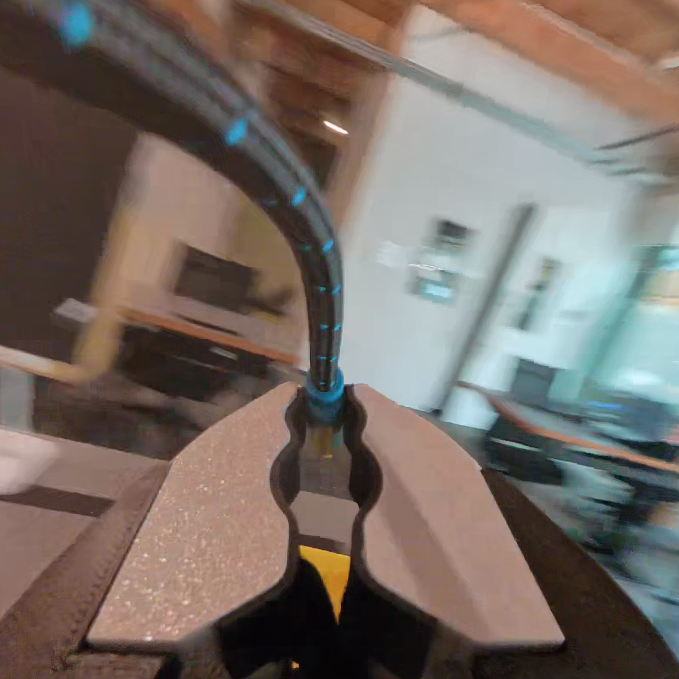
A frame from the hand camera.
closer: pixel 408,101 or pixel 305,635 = pixel 305,635
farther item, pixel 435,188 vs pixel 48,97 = pixel 435,188
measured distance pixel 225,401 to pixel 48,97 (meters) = 2.99
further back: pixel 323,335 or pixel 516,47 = pixel 516,47
